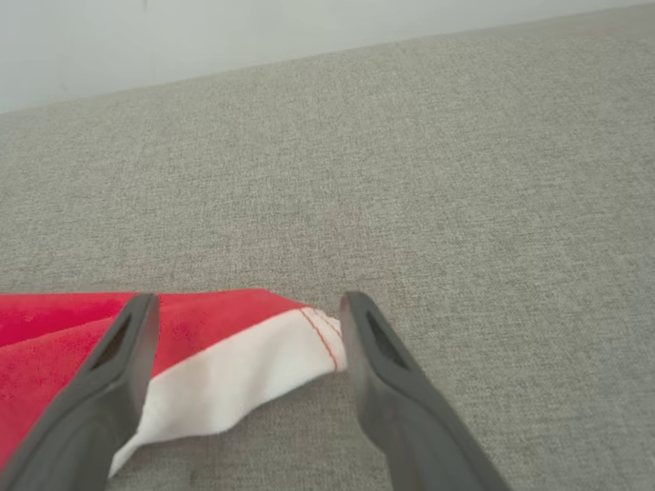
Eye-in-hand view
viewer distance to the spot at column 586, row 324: 16.2 cm
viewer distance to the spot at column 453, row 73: 26.8 cm
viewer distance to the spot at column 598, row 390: 14.8 cm
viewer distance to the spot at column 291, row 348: 13.3 cm
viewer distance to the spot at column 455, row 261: 18.0 cm
